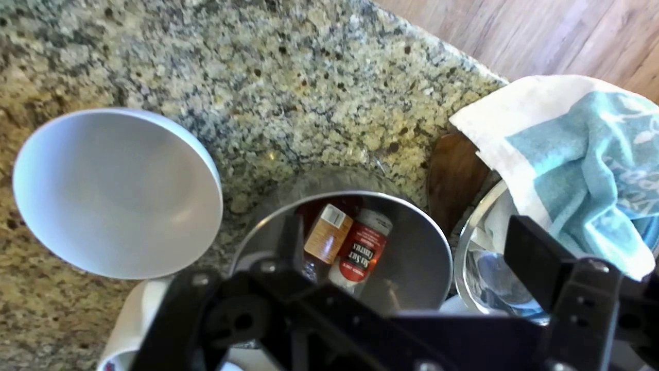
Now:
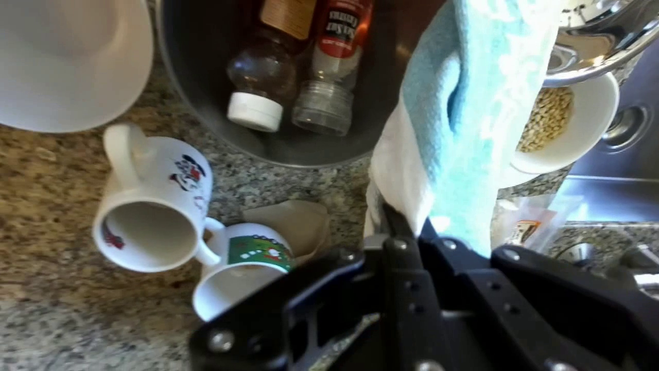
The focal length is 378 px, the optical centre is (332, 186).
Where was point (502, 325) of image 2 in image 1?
on the gripper
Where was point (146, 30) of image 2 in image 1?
[215, 225]
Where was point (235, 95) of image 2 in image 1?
hidden
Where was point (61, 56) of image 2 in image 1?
[136, 210]
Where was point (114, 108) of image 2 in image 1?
[165, 270]
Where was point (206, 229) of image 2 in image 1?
hidden
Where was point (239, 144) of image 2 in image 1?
hidden
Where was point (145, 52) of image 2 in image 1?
[208, 240]
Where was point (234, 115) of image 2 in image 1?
hidden
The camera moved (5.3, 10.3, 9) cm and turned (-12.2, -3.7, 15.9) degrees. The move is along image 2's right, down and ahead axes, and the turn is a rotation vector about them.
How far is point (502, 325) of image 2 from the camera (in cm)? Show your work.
In image 1: it moves with the camera, so can't triangulate
Depth by eye ≈ 8.3 cm
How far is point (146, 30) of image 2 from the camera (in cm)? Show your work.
In image 1: (215, 225)
Lens distortion: small
Corrected for the turn = (215, 225) rotated by (12.2, 3.7, -15.9) degrees = (246, 172)
Parallax in y = 172 - 30 = 142 px
Pixels from centre = 172 - 186 = -14 px
Depth = (focal length · move down - pixels from centre · move ahead) / parallax = (378 · 10.3 - (-14) · 9) / 142 = (3893.4 - (-126)) / 142 = 4019.4 / 142 = 28.3 cm
